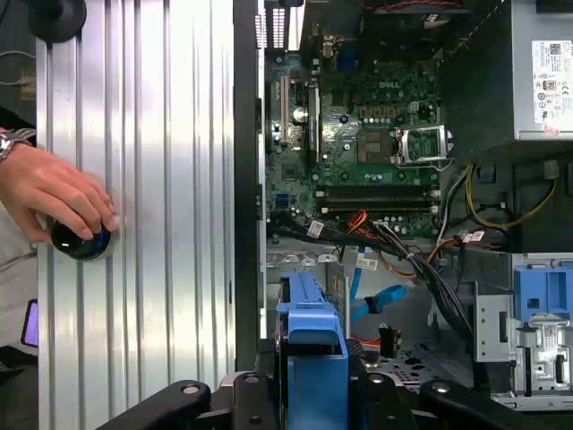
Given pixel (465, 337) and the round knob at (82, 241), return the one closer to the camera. pixel (465, 337)
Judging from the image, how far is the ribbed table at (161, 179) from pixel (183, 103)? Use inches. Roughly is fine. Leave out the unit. 4
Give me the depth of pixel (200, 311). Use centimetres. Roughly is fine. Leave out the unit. 48
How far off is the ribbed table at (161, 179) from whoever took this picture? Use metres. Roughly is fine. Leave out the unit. 0.48
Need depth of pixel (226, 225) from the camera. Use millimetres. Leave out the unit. 485
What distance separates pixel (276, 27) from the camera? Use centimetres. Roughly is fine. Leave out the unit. 41
